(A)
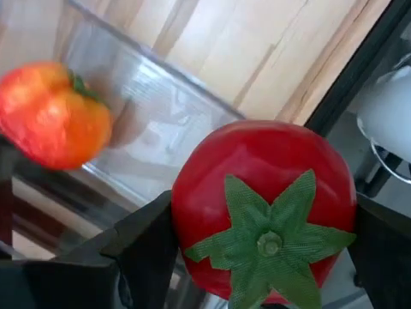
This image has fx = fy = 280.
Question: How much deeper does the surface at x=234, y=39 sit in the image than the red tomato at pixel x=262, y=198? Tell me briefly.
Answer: Depth difference is 14.9 centimetres.

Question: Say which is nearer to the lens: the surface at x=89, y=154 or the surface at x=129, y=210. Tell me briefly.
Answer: That would be the surface at x=89, y=154.

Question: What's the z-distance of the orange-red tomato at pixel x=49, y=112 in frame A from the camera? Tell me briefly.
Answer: Roughly 19.7 centimetres from the viewpoint.

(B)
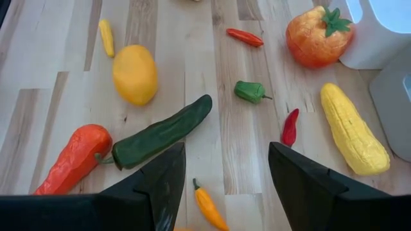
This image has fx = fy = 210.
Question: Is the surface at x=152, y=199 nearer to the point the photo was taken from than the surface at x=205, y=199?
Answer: yep

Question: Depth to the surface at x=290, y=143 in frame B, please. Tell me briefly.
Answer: That's 25.5 centimetres.

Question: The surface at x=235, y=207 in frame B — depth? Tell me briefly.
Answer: The depth is 23.5 centimetres.

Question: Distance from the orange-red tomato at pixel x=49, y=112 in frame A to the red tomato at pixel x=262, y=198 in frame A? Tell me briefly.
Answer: They're about 17.4 centimetres apart.

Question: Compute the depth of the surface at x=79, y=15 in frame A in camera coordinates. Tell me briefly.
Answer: The depth is 24.7 centimetres.

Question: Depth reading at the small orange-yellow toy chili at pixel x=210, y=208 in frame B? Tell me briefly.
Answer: Estimated at 22.2 centimetres.

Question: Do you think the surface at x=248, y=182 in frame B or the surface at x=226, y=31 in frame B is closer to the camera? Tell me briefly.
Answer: The surface at x=248, y=182 in frame B is closer.

